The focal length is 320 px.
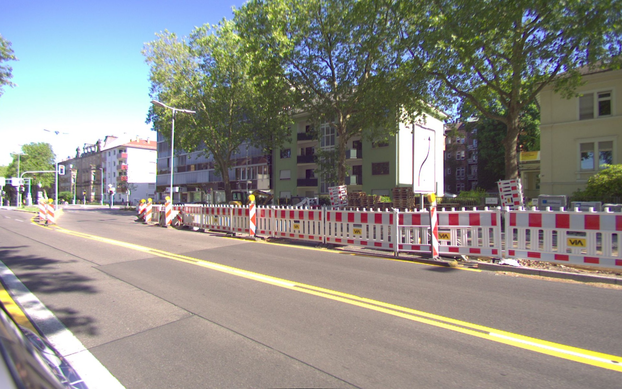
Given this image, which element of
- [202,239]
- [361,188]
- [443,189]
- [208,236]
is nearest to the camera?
[202,239]

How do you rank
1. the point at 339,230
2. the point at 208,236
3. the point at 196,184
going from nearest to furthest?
1. the point at 208,236
2. the point at 339,230
3. the point at 196,184

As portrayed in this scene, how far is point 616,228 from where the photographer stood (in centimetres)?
530

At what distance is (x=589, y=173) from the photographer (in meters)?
22.7

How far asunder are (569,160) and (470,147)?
55757mm

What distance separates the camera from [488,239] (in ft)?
53.3

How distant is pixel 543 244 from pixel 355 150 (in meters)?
24.1

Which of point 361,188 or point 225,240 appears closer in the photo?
point 225,240

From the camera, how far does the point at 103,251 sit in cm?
889

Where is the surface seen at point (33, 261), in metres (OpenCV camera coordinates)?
(-6.43, 1.57, 7.62)

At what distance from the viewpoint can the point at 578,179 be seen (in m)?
23.0

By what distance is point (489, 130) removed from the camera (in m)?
58.1

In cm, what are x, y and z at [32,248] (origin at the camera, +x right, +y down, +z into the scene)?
(-829, 162, 981)

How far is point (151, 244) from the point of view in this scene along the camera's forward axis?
33.4ft

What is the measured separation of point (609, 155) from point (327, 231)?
2544 centimetres

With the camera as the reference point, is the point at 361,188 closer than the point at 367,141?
No

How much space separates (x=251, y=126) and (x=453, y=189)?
62606mm

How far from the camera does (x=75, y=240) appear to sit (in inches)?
453

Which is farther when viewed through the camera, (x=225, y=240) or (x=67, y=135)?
(x=67, y=135)

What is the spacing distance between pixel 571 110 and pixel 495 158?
142ft

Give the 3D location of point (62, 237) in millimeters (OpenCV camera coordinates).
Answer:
(-9447, 1661, 12530)

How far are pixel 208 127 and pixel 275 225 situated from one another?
1840 centimetres

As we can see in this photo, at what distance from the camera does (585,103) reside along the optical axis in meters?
23.1
